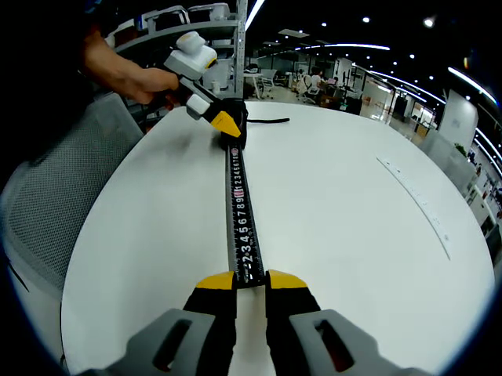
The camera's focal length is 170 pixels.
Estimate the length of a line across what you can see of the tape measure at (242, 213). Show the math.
Actual size: about 2.5 cm
Edge pixels: (228, 217), (252, 212)
Apparent size = sqrt((252 - 228)^2 + (217 - 212)^2) = 25 px
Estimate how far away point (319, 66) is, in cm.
428.1
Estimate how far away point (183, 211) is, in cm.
17.9
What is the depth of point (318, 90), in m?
3.863
